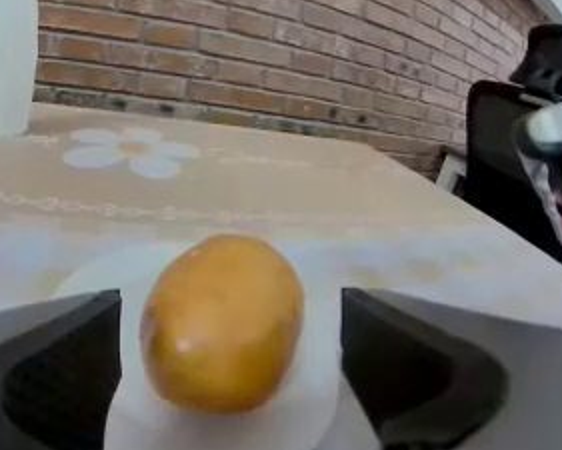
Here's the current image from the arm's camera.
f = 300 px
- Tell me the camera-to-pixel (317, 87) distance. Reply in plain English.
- Pixel (317, 87) sits about 74.6 centimetres away.
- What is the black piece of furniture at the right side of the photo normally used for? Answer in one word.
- Sitting
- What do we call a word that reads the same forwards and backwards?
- A word that reads the same in both directions is called a palindrome.
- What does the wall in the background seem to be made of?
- The wall seems to be made of bricks.
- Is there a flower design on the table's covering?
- Yes, a white flower design is visible on the table's covering.
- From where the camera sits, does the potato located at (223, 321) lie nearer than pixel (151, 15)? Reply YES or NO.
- YES
